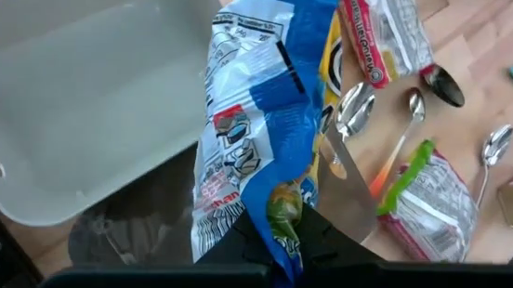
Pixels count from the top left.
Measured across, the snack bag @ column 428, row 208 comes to 11.3 centimetres.
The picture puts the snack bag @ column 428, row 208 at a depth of 31.8 centimetres.
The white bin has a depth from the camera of 24.5 centimetres.
